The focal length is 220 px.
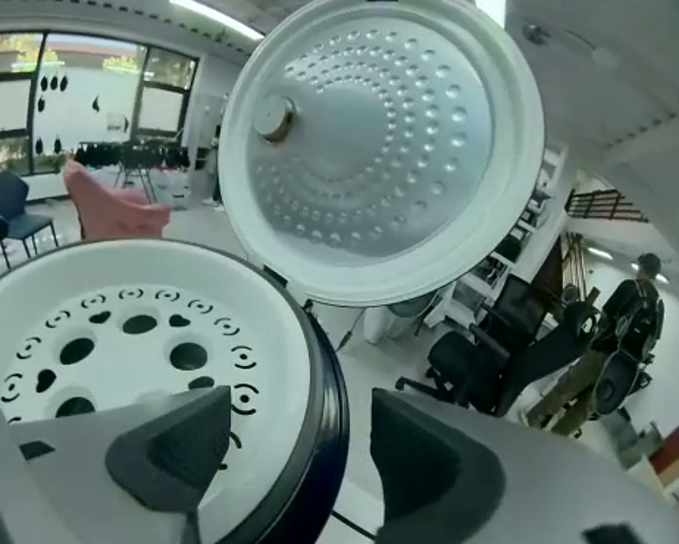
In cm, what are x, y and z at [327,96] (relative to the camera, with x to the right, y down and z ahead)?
(-0.5, -14.2, 15.3)

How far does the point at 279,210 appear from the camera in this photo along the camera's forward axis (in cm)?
19.3

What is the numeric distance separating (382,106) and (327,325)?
1.785 metres

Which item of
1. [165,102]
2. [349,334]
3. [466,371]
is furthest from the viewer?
[165,102]

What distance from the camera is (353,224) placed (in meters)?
0.165

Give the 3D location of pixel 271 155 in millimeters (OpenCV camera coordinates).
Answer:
(-61, -110, 187)

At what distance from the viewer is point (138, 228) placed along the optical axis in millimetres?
1119

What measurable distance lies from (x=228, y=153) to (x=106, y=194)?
1.423 meters

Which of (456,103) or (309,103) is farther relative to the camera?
(309,103)

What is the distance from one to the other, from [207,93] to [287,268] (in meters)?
4.578

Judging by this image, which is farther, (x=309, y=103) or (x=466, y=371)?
(x=466, y=371)

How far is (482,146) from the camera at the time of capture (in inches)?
4.57

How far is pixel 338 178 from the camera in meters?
0.164

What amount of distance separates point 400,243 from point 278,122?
0.144 m

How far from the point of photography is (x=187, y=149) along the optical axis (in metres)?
2.343

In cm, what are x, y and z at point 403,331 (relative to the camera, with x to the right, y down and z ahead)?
(64.8, 58.9, 217.5)

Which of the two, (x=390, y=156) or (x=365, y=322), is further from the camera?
(x=365, y=322)

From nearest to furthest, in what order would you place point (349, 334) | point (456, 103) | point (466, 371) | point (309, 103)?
point (456, 103) < point (309, 103) < point (466, 371) < point (349, 334)

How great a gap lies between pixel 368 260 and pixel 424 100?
0.117m

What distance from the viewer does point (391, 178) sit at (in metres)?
0.147

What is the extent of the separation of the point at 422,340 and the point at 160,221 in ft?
8.296

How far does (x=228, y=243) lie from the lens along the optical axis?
2.379m

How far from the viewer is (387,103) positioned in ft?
0.449
